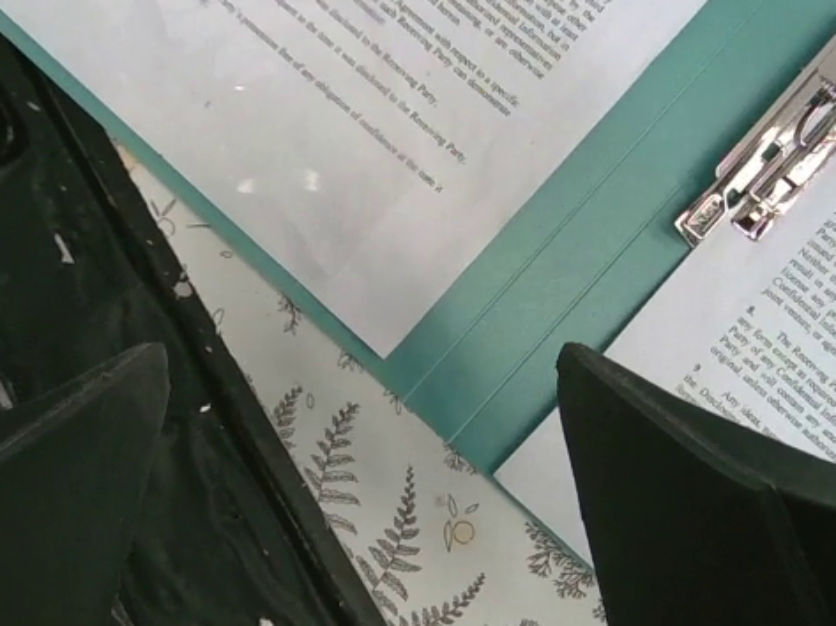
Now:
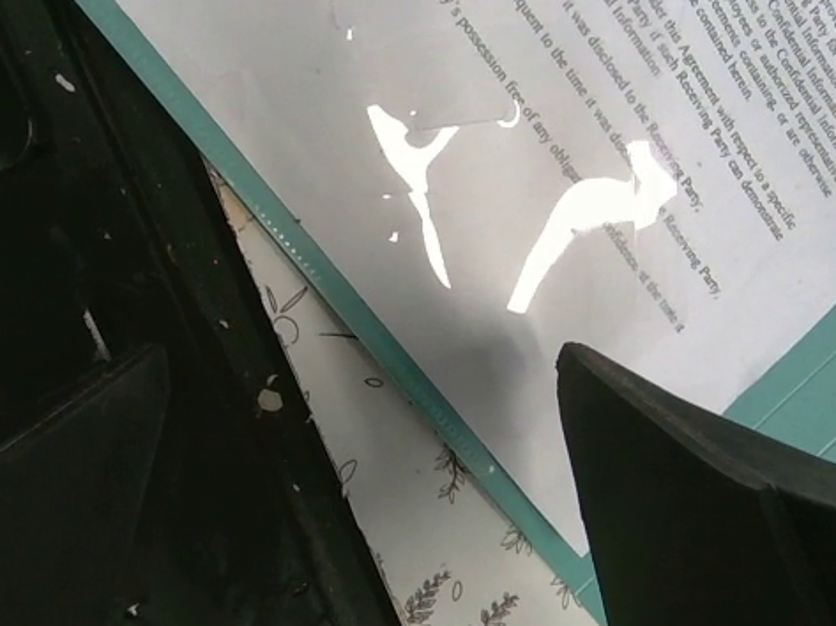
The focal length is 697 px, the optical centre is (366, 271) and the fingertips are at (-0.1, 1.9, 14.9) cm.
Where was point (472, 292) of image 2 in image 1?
[279, 183]
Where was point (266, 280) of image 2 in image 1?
[150, 196]
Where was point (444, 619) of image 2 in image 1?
[304, 423]
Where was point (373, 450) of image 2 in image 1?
[233, 300]
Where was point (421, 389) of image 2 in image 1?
[260, 257]
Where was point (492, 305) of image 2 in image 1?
[294, 189]
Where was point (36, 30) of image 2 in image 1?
[17, 81]
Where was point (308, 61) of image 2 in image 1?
[156, 62]
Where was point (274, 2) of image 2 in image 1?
[133, 35]
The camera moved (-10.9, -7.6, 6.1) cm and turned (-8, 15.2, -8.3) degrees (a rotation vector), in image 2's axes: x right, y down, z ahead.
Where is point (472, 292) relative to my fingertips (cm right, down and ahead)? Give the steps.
In image 1: (279, 183)
Lens distortion: small
With the camera's turn undone = (279, 183) rotated by (8, -15.2, 8.3) degrees = (98, 44)
Parallax in x = 98 - 472 = -374 px
Pixels from centre = 98 - 366 = -268 px
Depth = (focal length · move right - pixels from centre · move ahead) / parallax = (697 · (-10.9) - (-268) · 6.1) / (-374) = (-7597.3 - (-1634.8)) / (-374) = -5962.5 / (-374) = 15.9 cm
Right of the camera = (x - centre x) · depth / focal length = (472 - 366) · 15.9 / 697 = 2.4 cm
Down from the camera = (y - centre y) · depth / focal length = (292 - 271) · 15.9 / 697 = 0.5 cm
Offset = (right, down, depth) - fingertips = (2.4, 0.5, 15.9) - (-0.1, 1.9, 14.9) = (2.5, -1.4, 1.0) cm
Would closing now pinch that exact spot? no
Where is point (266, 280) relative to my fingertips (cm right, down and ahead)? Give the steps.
In image 1: (150, 196)
Lens distortion: small
With the camera's turn undone = (150, 196) rotated by (8, -15.2, 8.3) degrees = (-63, 28)
Parallax in x = -63 - 266 = -329 px
Pixels from centre = -63 - 366 = -429 px
Depth = (focal length · move right - pixels from centre · move ahead) / parallax = (697 · (-10.9) - (-429) · 6.1) / (-329) = (-7597.3 - (-2616.9)) / (-329) = -4980.4 / (-329) = 15.1 cm
Right of the camera = (x - centre x) · depth / focal length = (266 - 366) · 15.1 / 697 = -2.2 cm
Down from the camera = (y - centre y) · depth / focal length = (280 - 271) · 15.1 / 697 = 0.2 cm
Offset = (right, down, depth) - fingertips = (-2.2, 0.2, 15.1) - (-0.1, 1.9, 14.9) = (-2.1, -1.7, 0.2) cm
Would closing now pinch that exact spot? maybe
